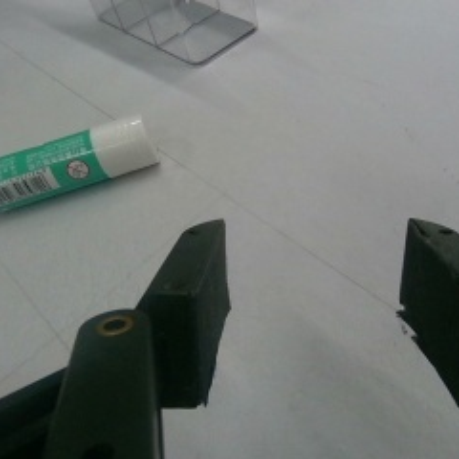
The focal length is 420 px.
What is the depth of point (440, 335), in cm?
8.3
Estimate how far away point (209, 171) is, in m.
0.209
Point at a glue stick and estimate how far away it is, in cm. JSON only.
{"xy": [23, 176], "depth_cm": 19.0}
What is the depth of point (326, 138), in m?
0.213
